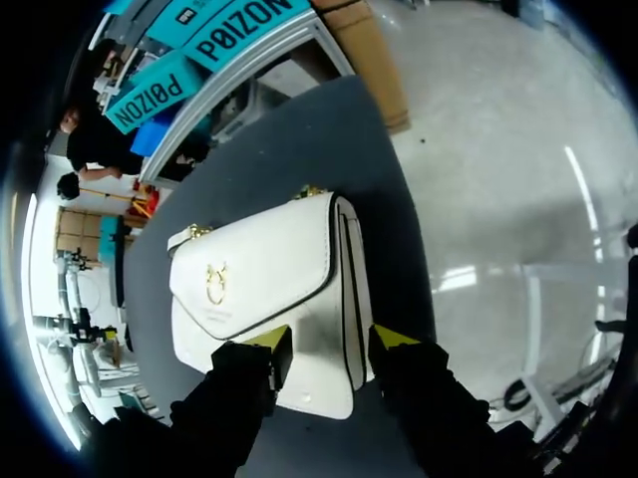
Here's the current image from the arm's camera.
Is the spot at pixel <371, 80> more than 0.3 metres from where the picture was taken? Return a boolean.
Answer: True
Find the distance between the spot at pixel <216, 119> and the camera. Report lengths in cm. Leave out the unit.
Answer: 93.2
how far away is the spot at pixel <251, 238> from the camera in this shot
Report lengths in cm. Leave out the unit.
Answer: 12.9
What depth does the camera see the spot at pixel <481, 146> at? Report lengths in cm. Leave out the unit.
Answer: 72.0
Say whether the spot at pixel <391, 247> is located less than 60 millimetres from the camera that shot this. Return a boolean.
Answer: False
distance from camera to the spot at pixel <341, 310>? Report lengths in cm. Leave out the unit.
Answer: 10.1
